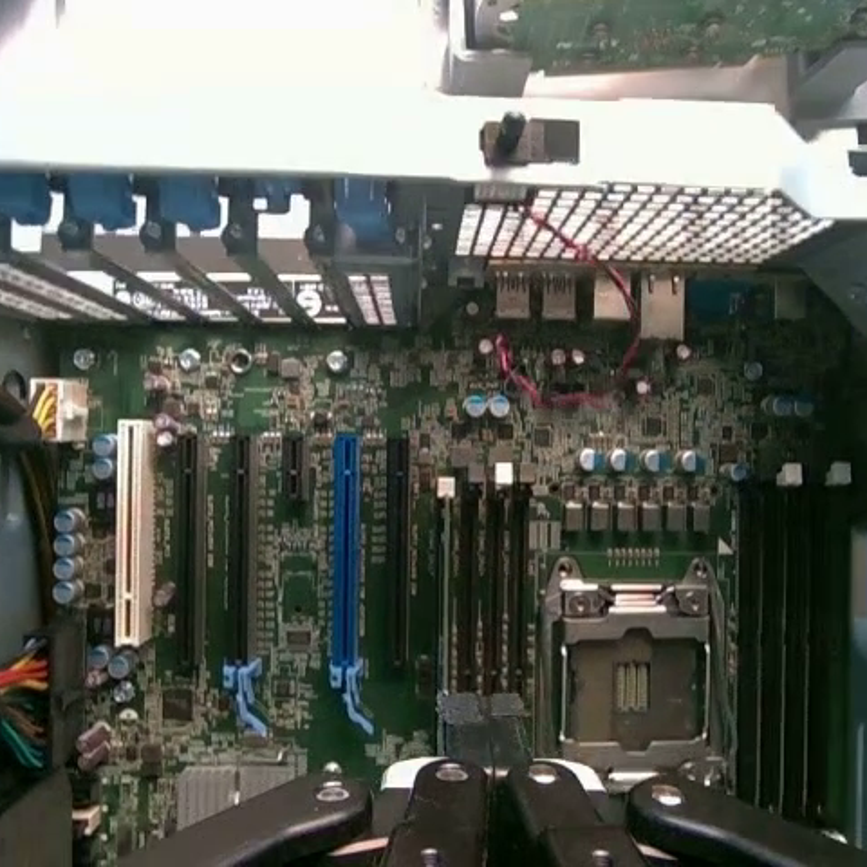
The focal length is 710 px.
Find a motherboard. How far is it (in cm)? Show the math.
Position in the image: (344, 551)
Opposite edges: (57, 599), (737, 516)
Size in the image = √((737 - 57)² + (599 - 516)²) = 685 px
True size ≈ 27.5 cm
Depth = focal length × true size / size in the image = 710 × 27.5 / 685 = 28.5 cm
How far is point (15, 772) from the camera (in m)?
0.257
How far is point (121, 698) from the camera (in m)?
0.282
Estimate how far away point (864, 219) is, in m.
0.160
